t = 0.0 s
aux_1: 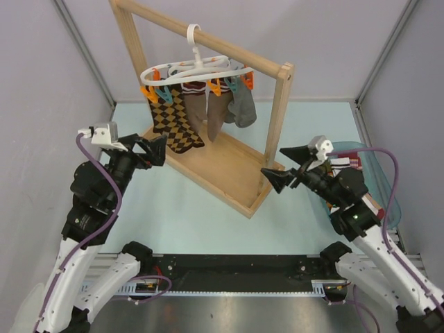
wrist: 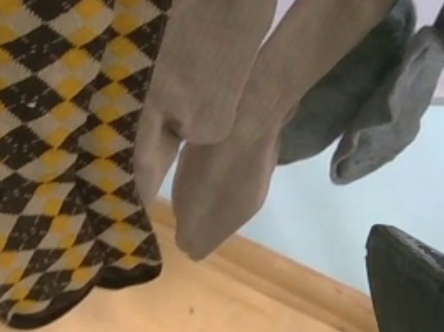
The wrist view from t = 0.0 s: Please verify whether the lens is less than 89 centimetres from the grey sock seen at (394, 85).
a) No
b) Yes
b) Yes
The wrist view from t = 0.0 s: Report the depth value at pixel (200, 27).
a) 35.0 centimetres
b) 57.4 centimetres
a) 35.0 centimetres
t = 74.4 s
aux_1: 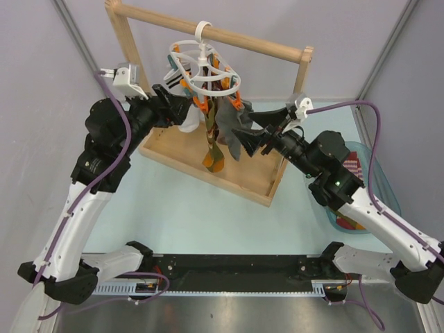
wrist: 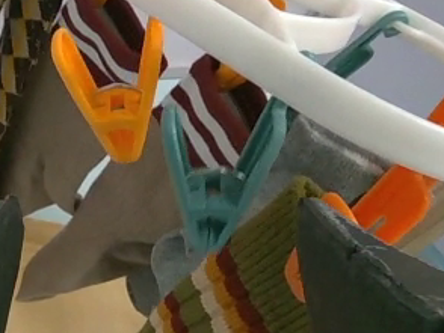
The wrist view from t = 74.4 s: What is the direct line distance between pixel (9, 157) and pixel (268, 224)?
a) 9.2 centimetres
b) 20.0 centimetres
b) 20.0 centimetres
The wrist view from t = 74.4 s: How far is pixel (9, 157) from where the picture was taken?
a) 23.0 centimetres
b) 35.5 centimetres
b) 35.5 centimetres
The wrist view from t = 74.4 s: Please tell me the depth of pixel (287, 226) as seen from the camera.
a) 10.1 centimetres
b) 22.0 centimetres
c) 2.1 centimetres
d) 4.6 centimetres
b) 22.0 centimetres
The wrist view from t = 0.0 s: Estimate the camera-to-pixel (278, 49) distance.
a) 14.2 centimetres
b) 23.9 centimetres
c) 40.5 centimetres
c) 40.5 centimetres
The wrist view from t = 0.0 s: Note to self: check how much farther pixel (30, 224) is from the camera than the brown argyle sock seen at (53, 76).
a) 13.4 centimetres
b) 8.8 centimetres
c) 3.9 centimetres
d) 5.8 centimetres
d) 5.8 centimetres
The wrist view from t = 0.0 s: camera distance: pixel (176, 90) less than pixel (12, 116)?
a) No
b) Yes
a) No
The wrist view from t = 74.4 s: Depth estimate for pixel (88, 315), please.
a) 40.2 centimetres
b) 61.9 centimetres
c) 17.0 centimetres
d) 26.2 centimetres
b) 61.9 centimetres
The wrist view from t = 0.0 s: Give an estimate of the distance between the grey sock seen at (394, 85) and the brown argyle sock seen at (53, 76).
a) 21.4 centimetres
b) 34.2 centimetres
a) 21.4 centimetres
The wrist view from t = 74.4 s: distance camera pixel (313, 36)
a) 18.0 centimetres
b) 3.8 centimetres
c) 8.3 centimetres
a) 18.0 centimetres
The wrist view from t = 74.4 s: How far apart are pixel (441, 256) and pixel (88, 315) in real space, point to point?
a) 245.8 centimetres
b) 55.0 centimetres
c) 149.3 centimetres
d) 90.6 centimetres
b) 55.0 centimetres
